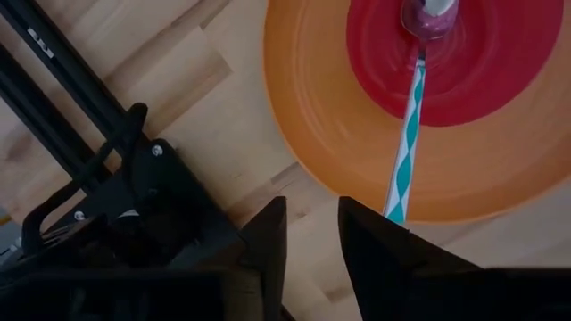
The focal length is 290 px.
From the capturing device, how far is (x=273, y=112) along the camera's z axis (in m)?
0.217

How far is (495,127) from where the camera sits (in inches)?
8.82

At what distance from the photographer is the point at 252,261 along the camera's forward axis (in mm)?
61

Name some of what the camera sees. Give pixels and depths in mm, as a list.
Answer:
- black rail (82, 87): 247 mm

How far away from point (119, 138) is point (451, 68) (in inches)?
11.00

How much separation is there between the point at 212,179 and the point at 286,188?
70 millimetres

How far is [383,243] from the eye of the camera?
69 mm

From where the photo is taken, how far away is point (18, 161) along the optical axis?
281 millimetres

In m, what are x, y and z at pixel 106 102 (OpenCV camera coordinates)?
(-0.158, -0.053, 0.251)

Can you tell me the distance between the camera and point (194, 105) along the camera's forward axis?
255mm

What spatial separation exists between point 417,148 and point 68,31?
12.44 inches

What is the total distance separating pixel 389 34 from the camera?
21.7 cm

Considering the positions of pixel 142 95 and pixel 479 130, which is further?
pixel 142 95

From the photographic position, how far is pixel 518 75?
0.212m

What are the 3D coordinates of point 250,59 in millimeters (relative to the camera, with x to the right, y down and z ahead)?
(-31, -86, 239)

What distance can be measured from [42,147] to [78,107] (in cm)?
5.8

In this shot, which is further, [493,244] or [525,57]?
[493,244]

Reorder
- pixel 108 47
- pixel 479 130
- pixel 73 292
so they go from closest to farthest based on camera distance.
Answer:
pixel 73 292 → pixel 479 130 → pixel 108 47
